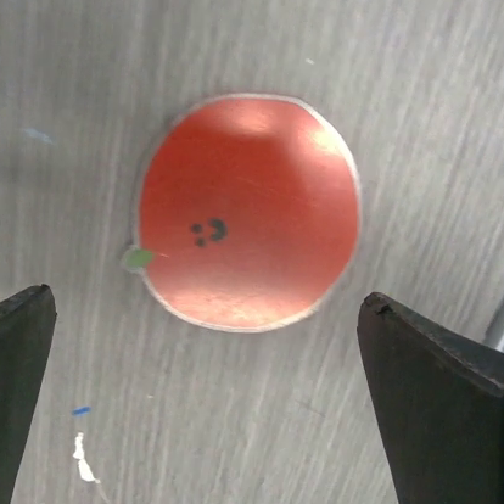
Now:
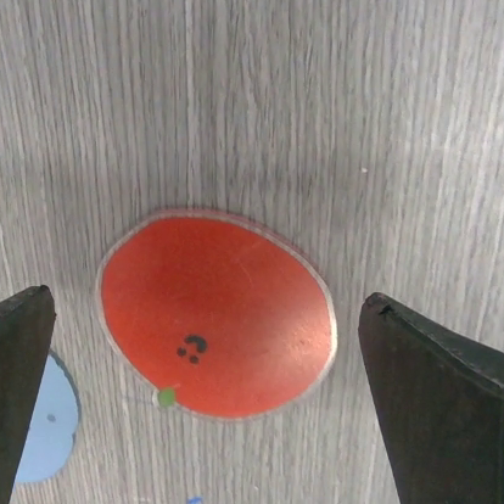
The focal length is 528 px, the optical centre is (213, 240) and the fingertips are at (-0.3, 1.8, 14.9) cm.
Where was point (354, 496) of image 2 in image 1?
[246, 403]
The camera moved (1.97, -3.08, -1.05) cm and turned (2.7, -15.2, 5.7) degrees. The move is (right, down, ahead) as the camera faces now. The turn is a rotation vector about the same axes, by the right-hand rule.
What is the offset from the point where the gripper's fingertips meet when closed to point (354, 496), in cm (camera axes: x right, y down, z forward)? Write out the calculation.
Same point in image 1: (246, 403)
Lens distortion: small
Without the rotation = (246, 403) rotated by (-2.7, 15.2, -5.7) degrees = (413, 430)
Parallax in y = 430 - 496 = -66 px
Pixels from centre = 430 - 240 = 190 px
Depth = (focal length · move down - pixels from centre · move ahead) / parallax = (528 · (-3.08) - 190 · (-1.05)) / (-66) = (-1626.24 - (-199.5)) / (-66) = -1426.74 / (-66) = 21.6 cm
Right of the camera = (x - centre x) · depth / focal length = (354 - 213) · 21.6 / 528 = 5.8 cm
Down from the camera = (y - centre y) · depth / focal length = (496 - 240) · 21.6 / 528 = 10.5 cm
From the fingertips = (right, down, depth) - fingertips = (5.8, 10.5, 21.6) - (-0.3, 1.8, 14.9) = (6.1, 8.7, 6.7) cm
Would the fingertips close on that exact spot? no
